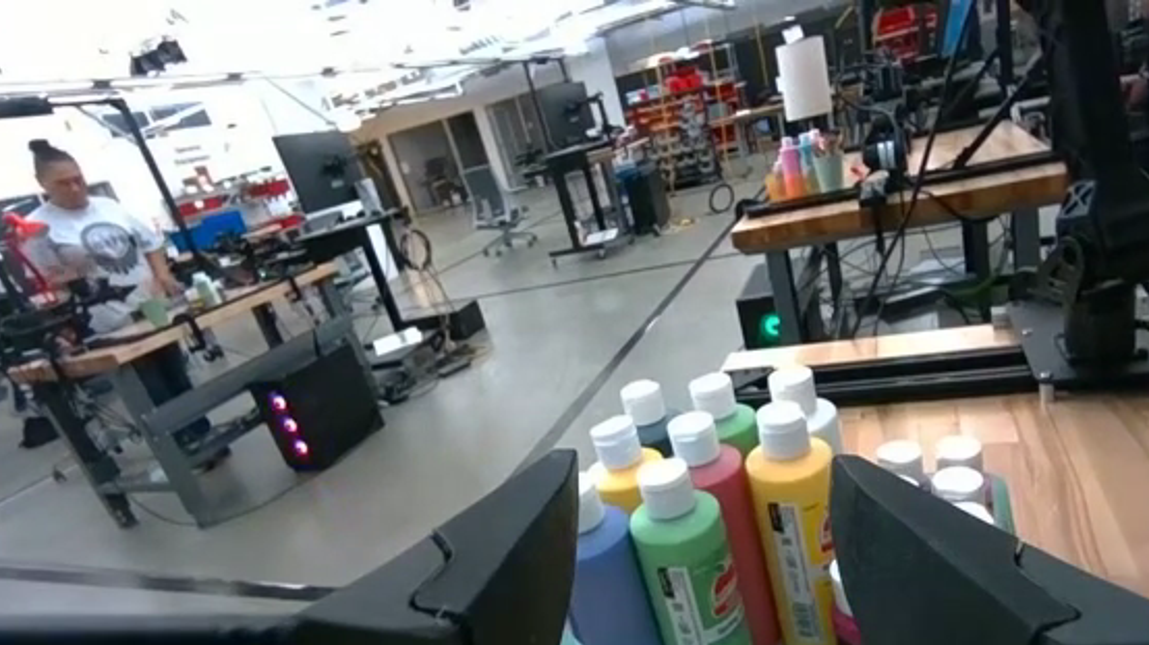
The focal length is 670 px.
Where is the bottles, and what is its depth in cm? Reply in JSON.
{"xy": [706, 527], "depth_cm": 34.1}
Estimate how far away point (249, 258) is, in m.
3.295
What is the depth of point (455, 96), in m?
5.434
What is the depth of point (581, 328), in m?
4.067
